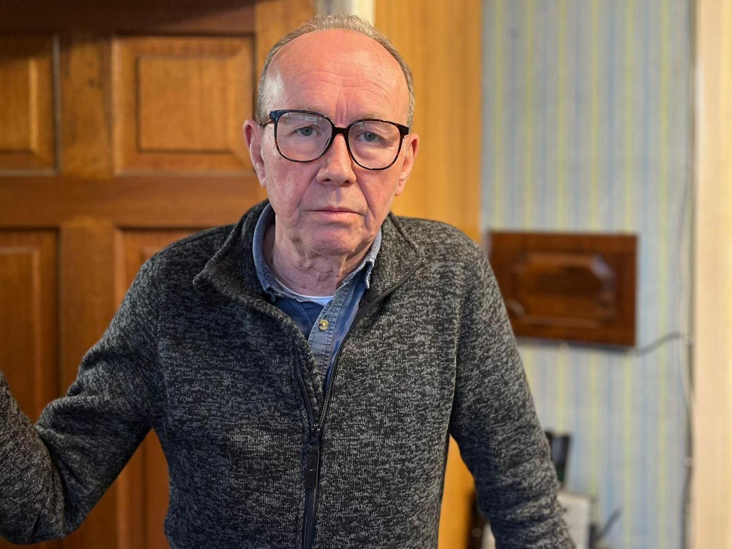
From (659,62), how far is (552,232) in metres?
0.53

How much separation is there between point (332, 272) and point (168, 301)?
0.23 metres

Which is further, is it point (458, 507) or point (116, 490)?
point (458, 507)

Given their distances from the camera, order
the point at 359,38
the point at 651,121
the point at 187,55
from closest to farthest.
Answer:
the point at 359,38 → the point at 187,55 → the point at 651,121

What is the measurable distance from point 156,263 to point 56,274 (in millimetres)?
688

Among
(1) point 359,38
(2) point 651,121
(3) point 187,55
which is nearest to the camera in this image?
(1) point 359,38

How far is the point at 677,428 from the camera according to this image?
207cm

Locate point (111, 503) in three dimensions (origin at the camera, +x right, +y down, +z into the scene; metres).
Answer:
(-0.55, 0.49, 1.72)

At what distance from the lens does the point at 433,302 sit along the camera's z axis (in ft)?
3.72

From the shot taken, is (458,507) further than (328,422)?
Yes

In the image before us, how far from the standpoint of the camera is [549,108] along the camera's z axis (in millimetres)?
2177

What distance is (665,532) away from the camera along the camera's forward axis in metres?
2.09

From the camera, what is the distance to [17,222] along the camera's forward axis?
5.54ft

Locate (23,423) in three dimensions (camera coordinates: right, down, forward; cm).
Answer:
(-42, 18, 99)

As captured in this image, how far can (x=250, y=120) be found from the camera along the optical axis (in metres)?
1.11

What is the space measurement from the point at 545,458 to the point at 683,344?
3.43ft

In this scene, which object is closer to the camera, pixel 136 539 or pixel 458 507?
pixel 136 539

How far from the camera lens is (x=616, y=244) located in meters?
2.11

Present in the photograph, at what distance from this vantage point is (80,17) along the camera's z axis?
166cm

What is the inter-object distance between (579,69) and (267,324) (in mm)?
1425

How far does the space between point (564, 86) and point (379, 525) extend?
57.8 inches

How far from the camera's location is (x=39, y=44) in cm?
167

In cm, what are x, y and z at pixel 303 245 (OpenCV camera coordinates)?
(-8, -4, 104)
